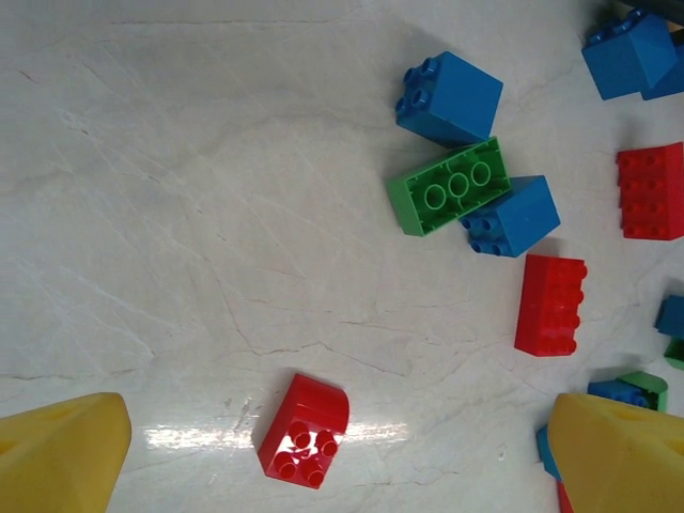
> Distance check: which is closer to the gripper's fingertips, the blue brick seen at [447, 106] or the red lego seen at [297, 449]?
the red lego
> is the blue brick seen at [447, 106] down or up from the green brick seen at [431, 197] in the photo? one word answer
up
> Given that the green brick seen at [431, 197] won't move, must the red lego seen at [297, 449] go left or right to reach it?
right
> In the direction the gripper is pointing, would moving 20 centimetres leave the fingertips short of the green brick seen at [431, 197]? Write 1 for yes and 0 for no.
0
